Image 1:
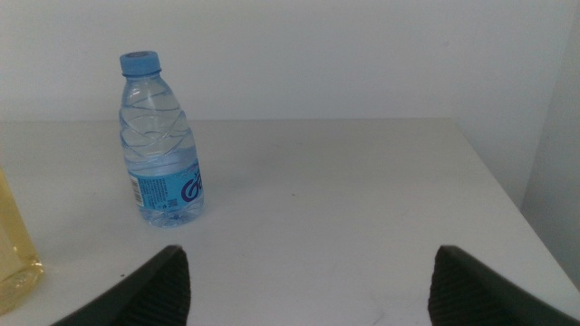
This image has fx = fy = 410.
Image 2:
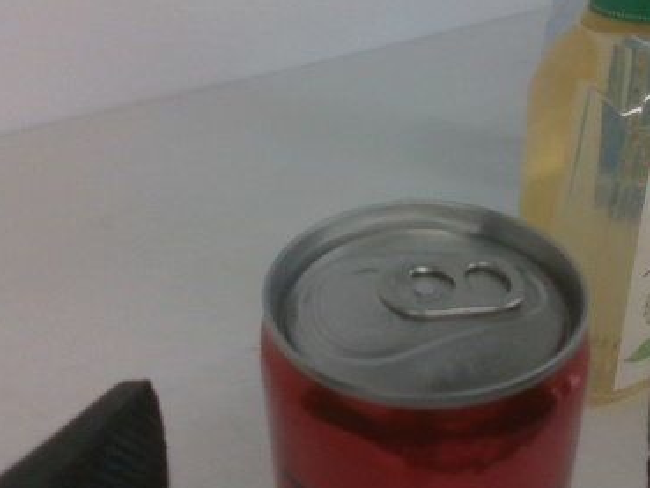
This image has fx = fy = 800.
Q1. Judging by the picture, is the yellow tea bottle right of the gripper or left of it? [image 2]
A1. right

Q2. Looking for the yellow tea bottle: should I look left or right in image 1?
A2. left

